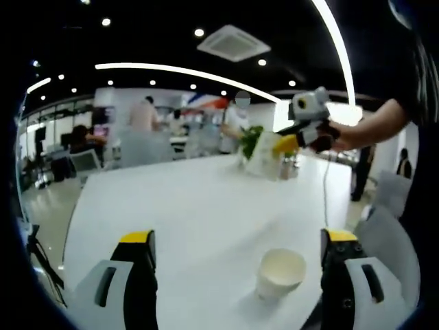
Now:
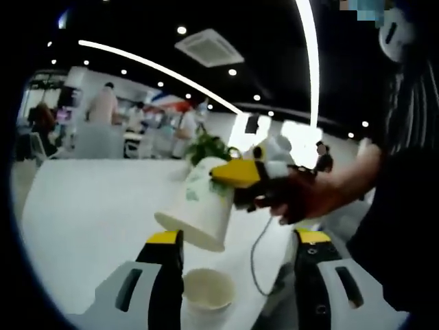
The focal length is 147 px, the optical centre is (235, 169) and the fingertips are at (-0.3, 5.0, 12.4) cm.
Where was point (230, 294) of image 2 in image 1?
[301, 272]
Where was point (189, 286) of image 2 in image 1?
[265, 264]
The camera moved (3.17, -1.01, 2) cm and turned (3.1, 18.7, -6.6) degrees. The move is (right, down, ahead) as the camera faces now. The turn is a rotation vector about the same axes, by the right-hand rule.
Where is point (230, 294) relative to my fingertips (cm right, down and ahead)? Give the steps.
In image 1: (301, 272)
Lens distortion: too large to triangulate
Depth ≈ 14.6 cm
Right of the camera ≈ -0.7 cm
Down from the camera ≈ 17.1 cm
From the fingertips = (right, down, depth) - fingertips = (-0.7, 17.1, 14.6) - (-0.3, 5.0, 12.4) = (-0.4, 12.1, 2.2) cm
Is that point where the fingertips would close? no
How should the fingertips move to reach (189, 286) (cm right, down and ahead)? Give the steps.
In image 1: (265, 264)
Lens distortion: too large to triangulate
Depth ≈ 14.4 cm
Right of the camera ≈ -6.2 cm
Down from the camera ≈ 15.8 cm
From the fingertips = (right, down, depth) - fingertips = (-6.2, 15.8, 14.4) - (-0.3, 5.0, 12.4) = (-5.9, 10.8, 2.0) cm
Is that point where the fingertips would close? no
